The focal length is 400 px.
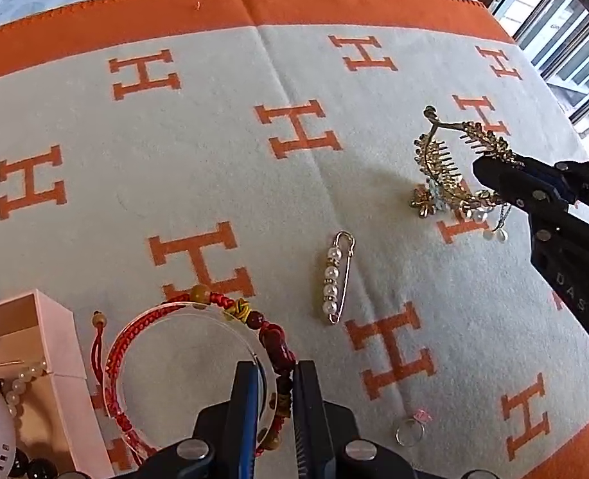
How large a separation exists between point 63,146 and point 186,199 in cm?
9.1

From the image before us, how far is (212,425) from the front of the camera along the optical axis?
8.8cm

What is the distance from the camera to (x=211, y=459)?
7.1 centimetres

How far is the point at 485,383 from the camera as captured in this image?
0.712 ft

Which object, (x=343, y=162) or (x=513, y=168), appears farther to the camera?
(x=343, y=162)

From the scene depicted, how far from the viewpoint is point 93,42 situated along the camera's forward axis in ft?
0.821

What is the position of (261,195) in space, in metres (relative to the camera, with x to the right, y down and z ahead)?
(-0.019, -0.025, 0.229)

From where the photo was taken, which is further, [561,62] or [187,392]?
[561,62]

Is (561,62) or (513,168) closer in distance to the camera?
(513,168)

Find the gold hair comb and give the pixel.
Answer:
[453, 173]

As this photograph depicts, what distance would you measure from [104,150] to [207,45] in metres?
0.117

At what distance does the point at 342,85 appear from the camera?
10.99 inches

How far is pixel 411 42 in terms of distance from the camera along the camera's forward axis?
12.79 inches

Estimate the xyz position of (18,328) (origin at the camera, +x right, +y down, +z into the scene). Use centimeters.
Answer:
(-14.0, 4.2, 16.2)

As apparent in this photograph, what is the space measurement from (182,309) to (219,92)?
0.582 feet

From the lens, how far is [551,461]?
0.678 ft

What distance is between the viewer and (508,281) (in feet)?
0.816

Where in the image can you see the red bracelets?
(199,353)

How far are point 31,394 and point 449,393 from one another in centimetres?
23.3
